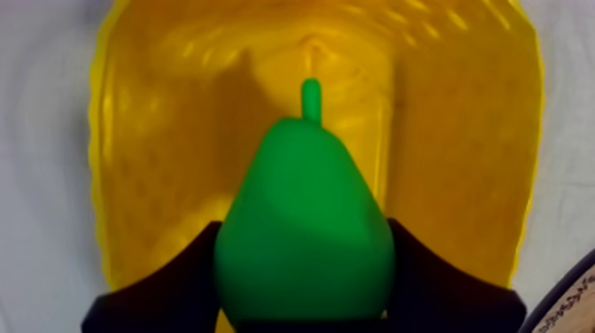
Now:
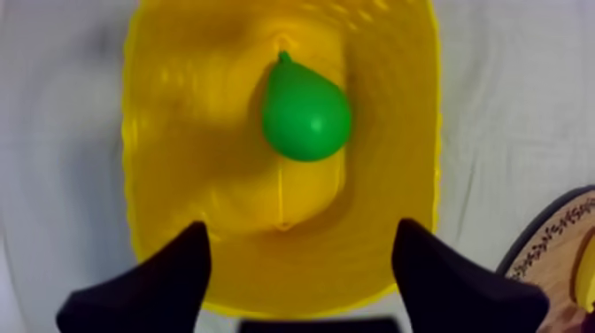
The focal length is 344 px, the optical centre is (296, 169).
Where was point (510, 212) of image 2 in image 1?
[548, 258]
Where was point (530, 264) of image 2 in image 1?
[560, 311]
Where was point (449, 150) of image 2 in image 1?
hidden
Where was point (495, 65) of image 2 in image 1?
[554, 93]
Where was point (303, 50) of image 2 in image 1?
[341, 64]
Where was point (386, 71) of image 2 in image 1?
[453, 108]
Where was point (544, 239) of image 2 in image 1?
[577, 287]
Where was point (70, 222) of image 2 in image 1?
[54, 246]
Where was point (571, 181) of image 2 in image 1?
out of view
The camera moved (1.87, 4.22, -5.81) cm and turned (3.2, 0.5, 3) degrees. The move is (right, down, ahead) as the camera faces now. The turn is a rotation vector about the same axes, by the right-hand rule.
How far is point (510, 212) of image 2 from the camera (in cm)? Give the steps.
Same point in image 1: (548, 258)
Lens distortion: too large to triangulate
Depth ≈ 31.5 cm
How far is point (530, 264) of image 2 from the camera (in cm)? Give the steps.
Same point in image 1: (560, 311)
Lens distortion: too large to triangulate
Depth ≈ 30.7 cm
